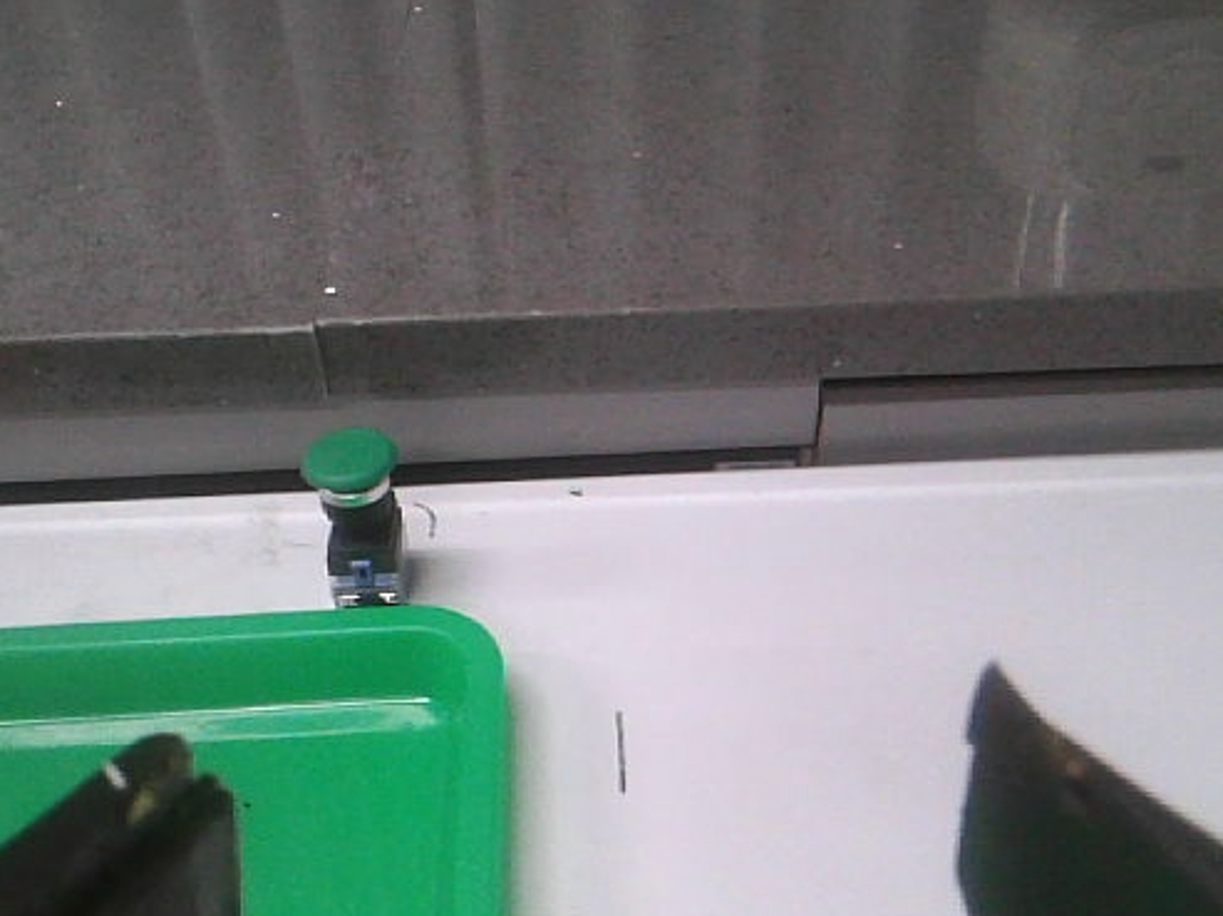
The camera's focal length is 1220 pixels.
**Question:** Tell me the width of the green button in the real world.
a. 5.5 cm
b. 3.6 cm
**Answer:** b

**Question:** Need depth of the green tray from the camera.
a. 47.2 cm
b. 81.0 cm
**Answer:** a

